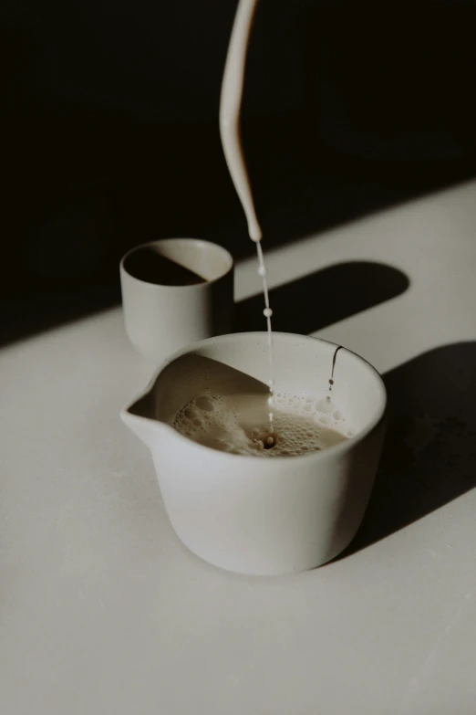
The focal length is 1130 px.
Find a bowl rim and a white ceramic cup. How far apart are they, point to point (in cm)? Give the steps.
Bowl rim: pixel (281, 458), depth ≈ 48.8 cm
White ceramic cup: pixel (263, 486), depth ≈ 49.0 cm
Difference in the image plane ≈ 1.4 cm
Depth difference = 49.0 − 48.8 = 0.2 cm
Straight-line distance = √(difference in the image plane² + depth difference²) = √(1.4² + 0.2²) = 1.4 cm
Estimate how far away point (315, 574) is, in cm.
54.9
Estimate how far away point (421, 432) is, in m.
0.65
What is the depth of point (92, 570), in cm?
55.3
